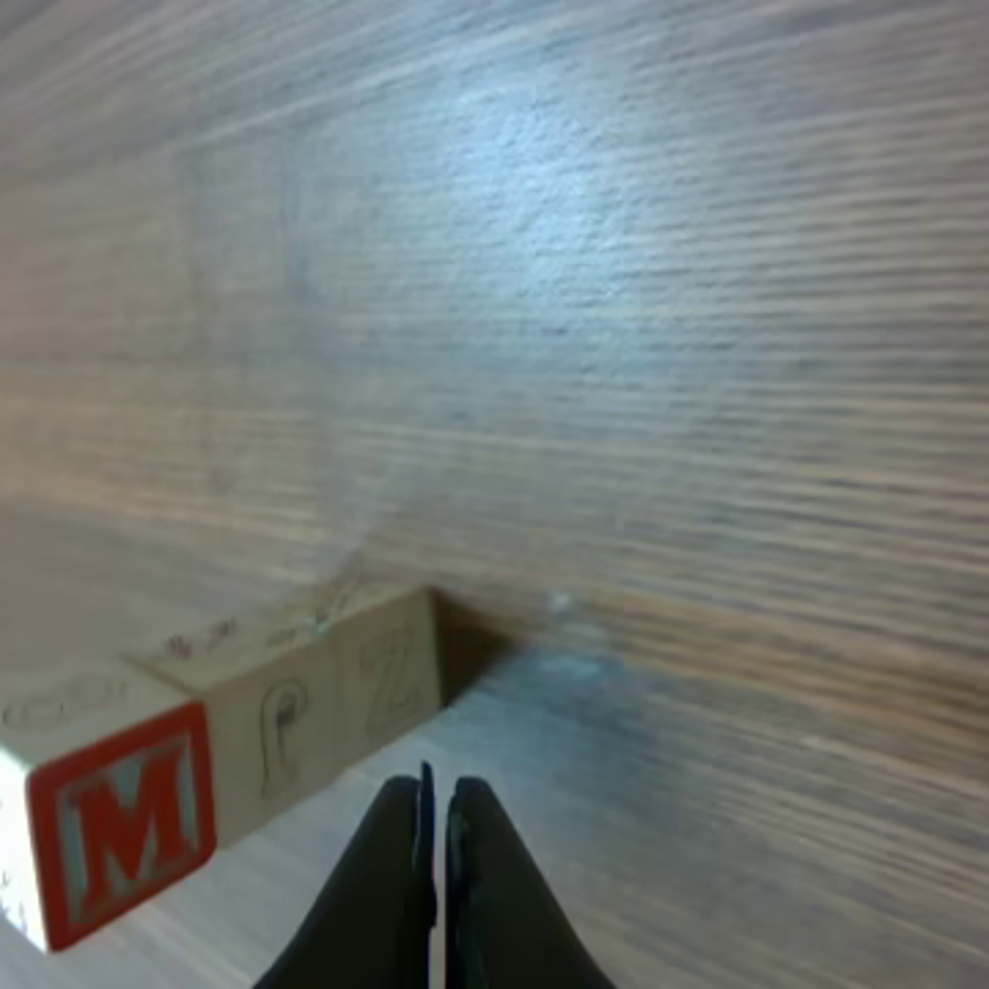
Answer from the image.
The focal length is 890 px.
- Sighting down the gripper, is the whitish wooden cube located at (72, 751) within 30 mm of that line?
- no
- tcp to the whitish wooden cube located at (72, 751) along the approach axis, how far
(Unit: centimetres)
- Estimated 2.7 cm.
